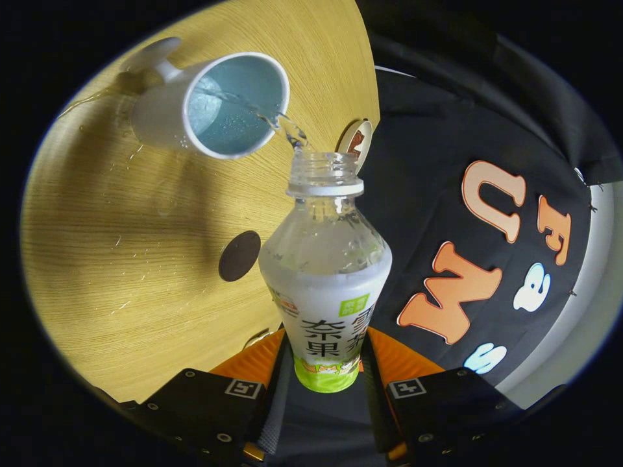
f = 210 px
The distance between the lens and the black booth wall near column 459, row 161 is 62.0 centimetres.
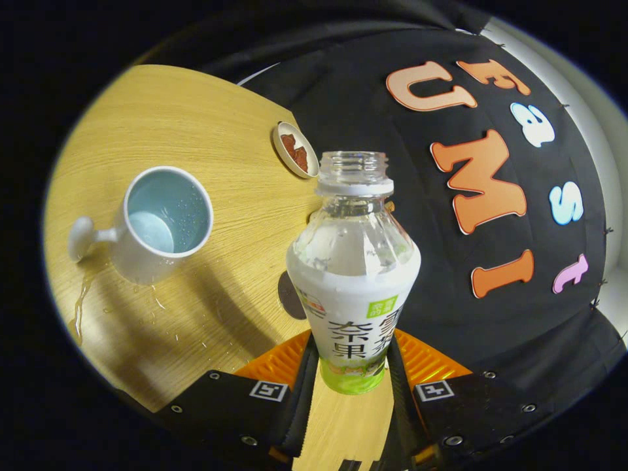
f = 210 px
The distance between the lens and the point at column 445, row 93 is 49.4 centimetres.
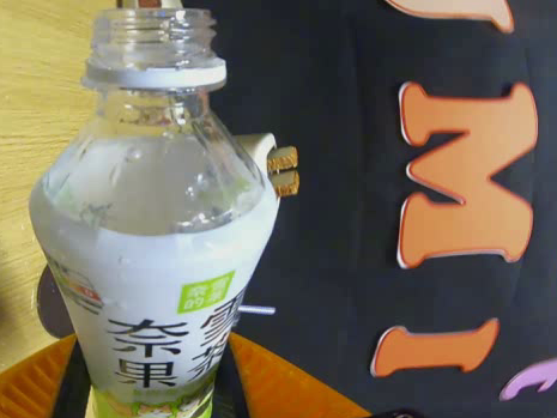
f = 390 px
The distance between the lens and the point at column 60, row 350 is 11.9 centimetres.
